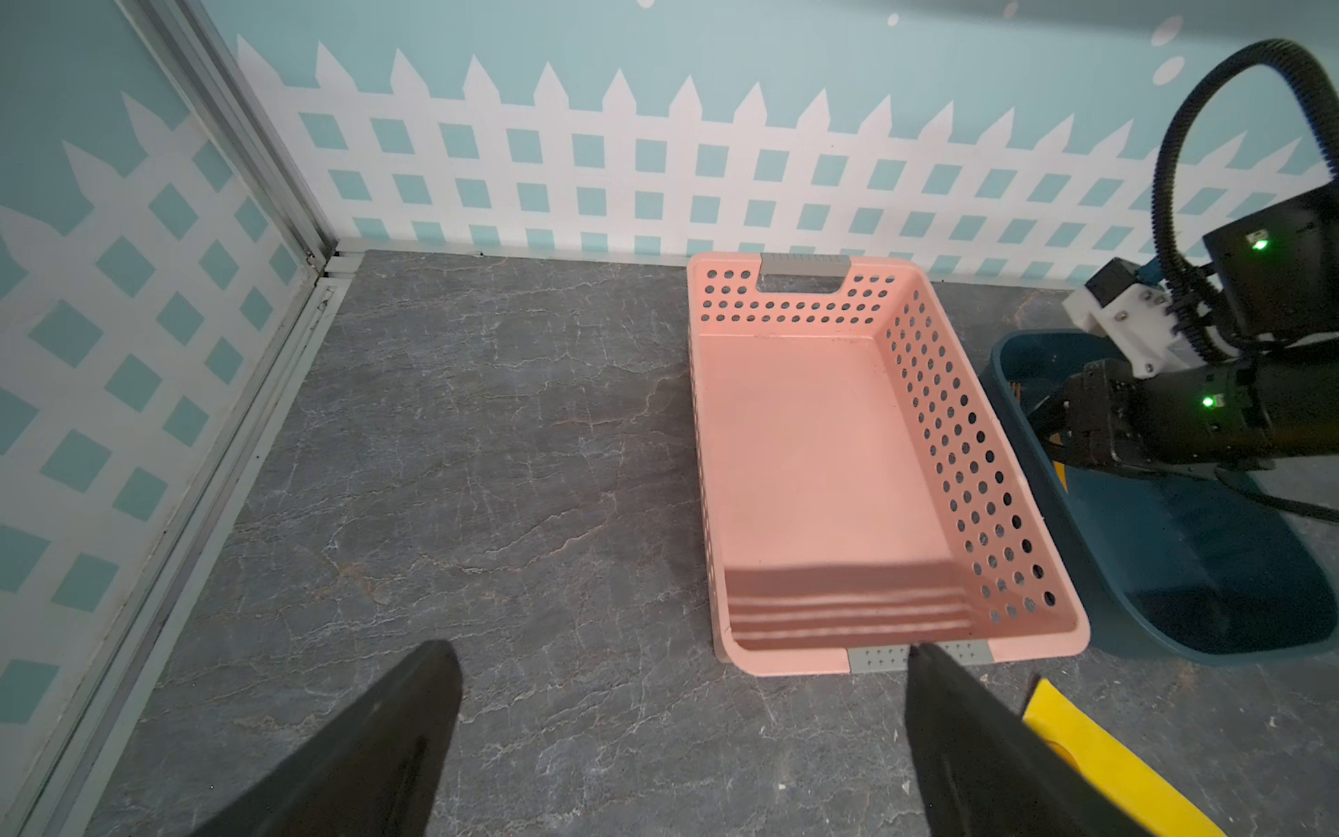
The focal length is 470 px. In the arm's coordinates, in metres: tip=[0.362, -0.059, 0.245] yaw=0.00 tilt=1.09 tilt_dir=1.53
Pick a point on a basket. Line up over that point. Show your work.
Basket: at (881, 545)
Spot straight below the gripper: (640, 733)
Offset right in the picture ≈ 0.180 m
Offset up in the picture ≈ 0.112 m
Picture right, in the arm's axes = (cos(yaw), sin(yaw)) = (cos(0.00), sin(0.00)) = (1.000, 0.000)
Picture up, in the arm's axes = (-sin(yaw), cos(yaw)) = (0.000, 1.000)
Move = offset right × picture right + offset up × picture up = 0.180 × (1.000, 0.000) + 0.112 × (0.000, 1.000) = (0.180, 0.112) m
Target = tip + move = (0.362, -0.059) + (0.180, 0.112) = (0.542, 0.053) m
Length of the move = √(0.180² + 0.112²) = 0.212 m
Lined up before the move (within 0.02 m)? 0.212 ≥ 0.02, so no
